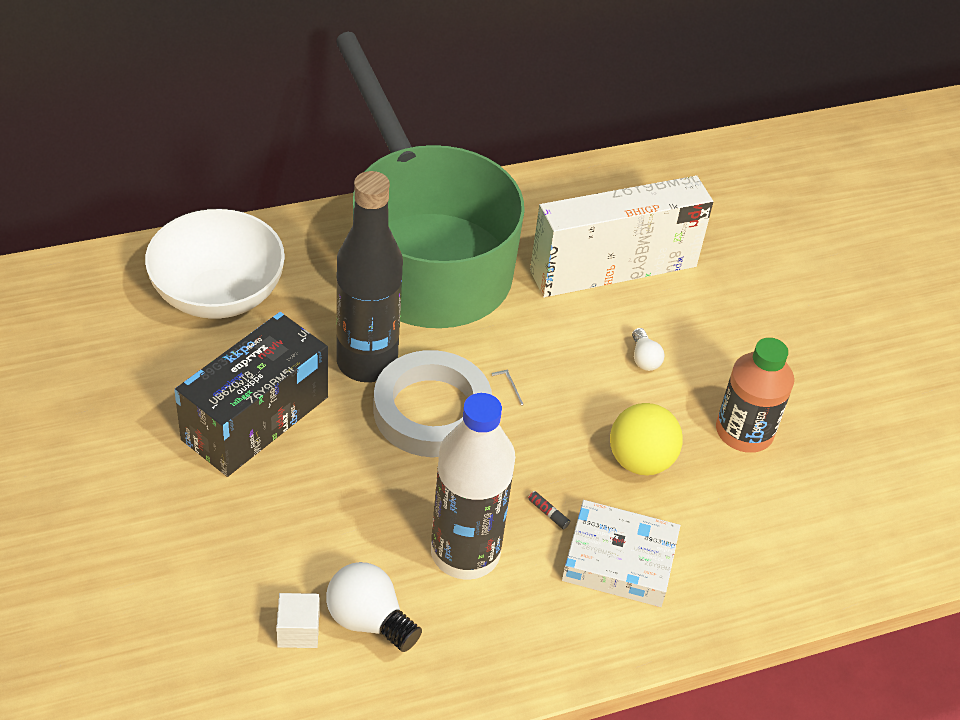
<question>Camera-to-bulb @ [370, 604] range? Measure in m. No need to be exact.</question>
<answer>Approximately 1.2 m.</answer>
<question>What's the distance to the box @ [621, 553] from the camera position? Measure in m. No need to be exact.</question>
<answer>Approximately 1.3 m.</answer>
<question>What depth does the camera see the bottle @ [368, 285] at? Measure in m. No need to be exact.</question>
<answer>Approximately 1.3 m.</answer>
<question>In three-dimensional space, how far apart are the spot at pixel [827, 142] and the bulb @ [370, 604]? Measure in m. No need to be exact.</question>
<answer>Approximately 0.8 m.</answer>
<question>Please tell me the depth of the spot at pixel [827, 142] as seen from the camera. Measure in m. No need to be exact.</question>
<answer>Approximately 1.7 m.</answer>
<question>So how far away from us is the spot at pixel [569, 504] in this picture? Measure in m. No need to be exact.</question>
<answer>Approximately 1.4 m.</answer>
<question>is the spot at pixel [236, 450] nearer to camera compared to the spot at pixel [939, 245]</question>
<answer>Yes.</answer>
